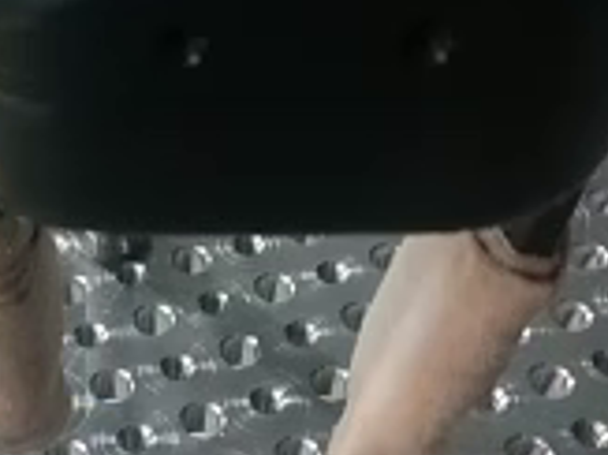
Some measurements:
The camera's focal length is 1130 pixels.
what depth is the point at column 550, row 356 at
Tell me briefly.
Somewhere near 9.5 inches.
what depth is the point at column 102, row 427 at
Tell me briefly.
Somewhere near 8.4 inches.
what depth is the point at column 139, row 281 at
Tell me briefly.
Somewhere near 9.6 inches.
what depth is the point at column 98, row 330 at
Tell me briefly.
Somewhere near 9.2 inches.
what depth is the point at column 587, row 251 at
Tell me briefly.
Somewhere near 10.6 inches.
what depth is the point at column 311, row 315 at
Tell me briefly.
Somewhere near 9.6 inches.
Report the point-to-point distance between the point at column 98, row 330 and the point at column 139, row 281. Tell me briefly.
Just about 0.6 inches.
